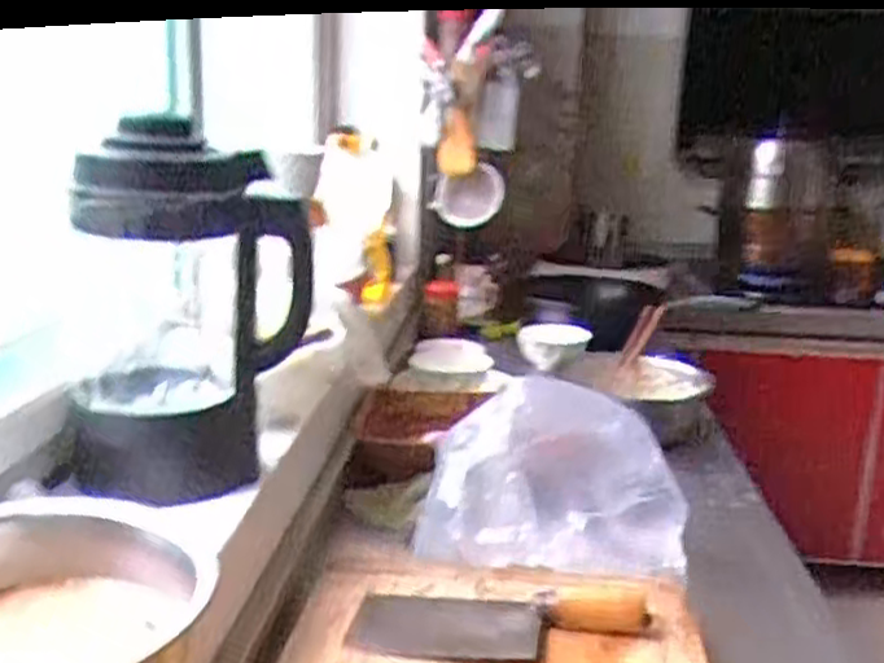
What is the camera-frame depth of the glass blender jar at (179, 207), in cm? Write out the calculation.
Edges: (191, 117), (191, 502)
True size across the view ≈ 31.9 cm
Size in the image = 502 − 117 = 385 px
Focal length ≈ 880 px
Depth = focal length × true size ÷ size in the image = 880 × 31.9 ÷ 385 = 72.9 cm
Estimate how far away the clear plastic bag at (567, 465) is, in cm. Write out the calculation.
Edges: (422, 506), (688, 506)
True size across the view ≈ 25.4 cm
Size in the image = 688 − 422 = 266 px
Depth = focal length × true size ÷ size in the image = 880 × 25.4 ÷ 266 = 84.0 cm
